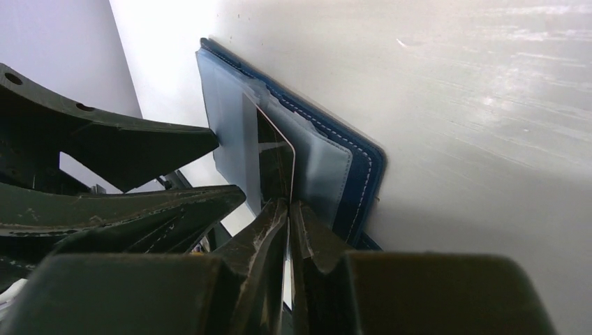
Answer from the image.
[request] distance from fingertips to the card holder at pixel 340,160? Use a full sentence.
[reply] The Euclidean distance from the gripper fingertips to the card holder at pixel 340,160 is 4.1 cm.
